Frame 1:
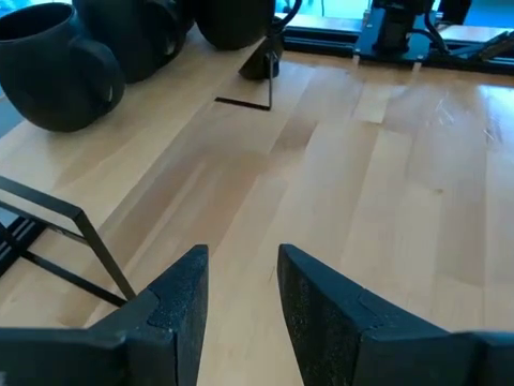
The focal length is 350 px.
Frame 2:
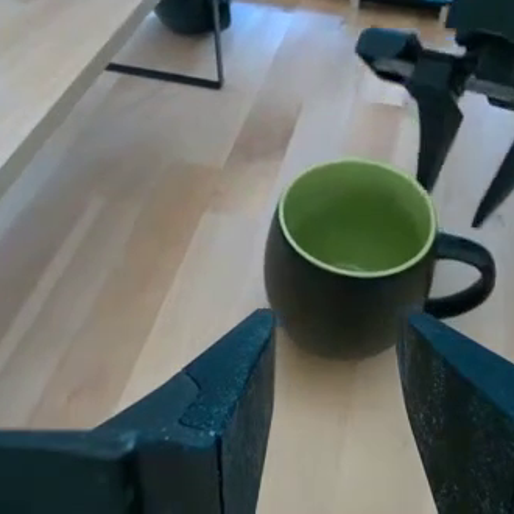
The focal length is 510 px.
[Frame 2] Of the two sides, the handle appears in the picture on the right.
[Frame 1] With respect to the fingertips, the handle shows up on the left side of the frame.
